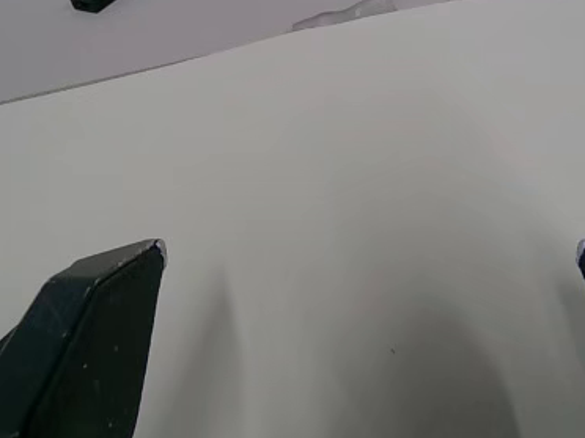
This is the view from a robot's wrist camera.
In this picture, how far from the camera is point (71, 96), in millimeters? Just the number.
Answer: 215
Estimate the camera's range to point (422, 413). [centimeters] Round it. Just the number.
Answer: 12
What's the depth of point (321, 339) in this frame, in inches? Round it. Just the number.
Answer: 5
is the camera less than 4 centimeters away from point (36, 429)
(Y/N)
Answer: N
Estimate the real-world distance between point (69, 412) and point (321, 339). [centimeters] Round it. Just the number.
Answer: 7
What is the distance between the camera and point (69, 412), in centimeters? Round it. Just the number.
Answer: 7
